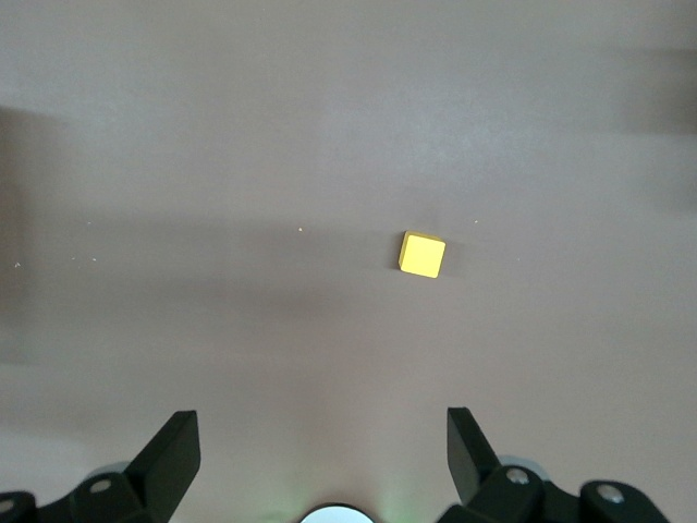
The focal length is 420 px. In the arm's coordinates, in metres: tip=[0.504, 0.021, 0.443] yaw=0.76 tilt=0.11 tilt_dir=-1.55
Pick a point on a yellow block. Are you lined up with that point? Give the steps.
Yellow block: pixel (422, 250)
Where the gripper would land: (362, 244)
Offset right in the image ≈ 0.079 m
Offset up in the image ≈ -0.001 m
Image right, in the arm's axes = (cos(yaw), sin(yaw)) = (cos(0.76), sin(0.76)) = (0.725, 0.689)
Image up, in the arm's axes = (-sin(yaw), cos(yaw)) = (-0.689, 0.725)
Move = offset right × image right + offset up × image up = 0.079 × (0.725, 0.689) + (-0.001) × (-0.689, 0.725) = (0.058, 0.054) m
Goal = tip + move = (0.504, 0.021) + (0.058, 0.054) = (0.562, 0.075) m
Length of the move = √(0.058² + 0.054²) = 0.079 m
Lined up (within 0.02 m)? 0.079 ≥ 0.02, so no
